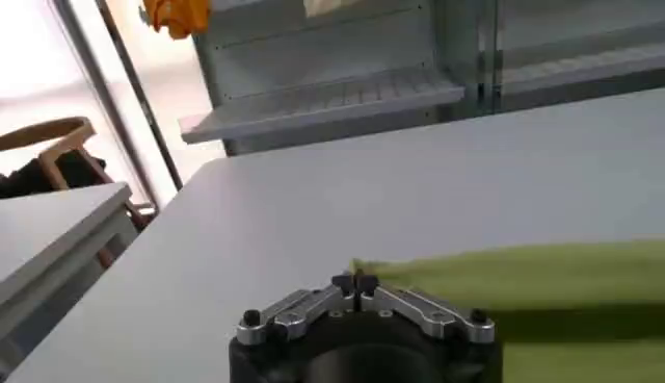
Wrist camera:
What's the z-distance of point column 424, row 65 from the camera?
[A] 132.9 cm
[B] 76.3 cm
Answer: A
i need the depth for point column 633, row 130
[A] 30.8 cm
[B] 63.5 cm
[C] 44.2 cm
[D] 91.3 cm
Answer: C
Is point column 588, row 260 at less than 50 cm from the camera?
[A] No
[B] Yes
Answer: B
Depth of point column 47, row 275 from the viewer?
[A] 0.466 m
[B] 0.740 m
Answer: A
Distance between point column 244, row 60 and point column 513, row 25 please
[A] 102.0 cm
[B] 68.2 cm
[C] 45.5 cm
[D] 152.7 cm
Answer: A
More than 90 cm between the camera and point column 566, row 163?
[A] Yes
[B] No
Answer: B
